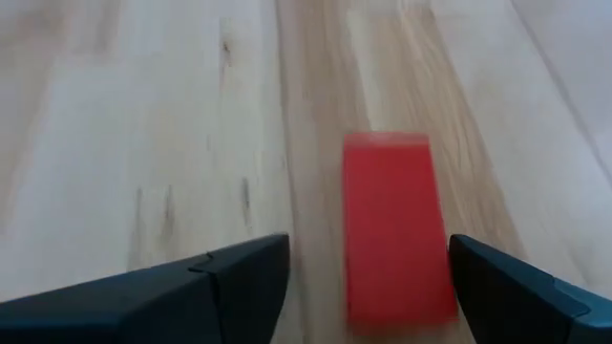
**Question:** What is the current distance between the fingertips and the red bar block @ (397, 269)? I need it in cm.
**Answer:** 1.5 centimetres

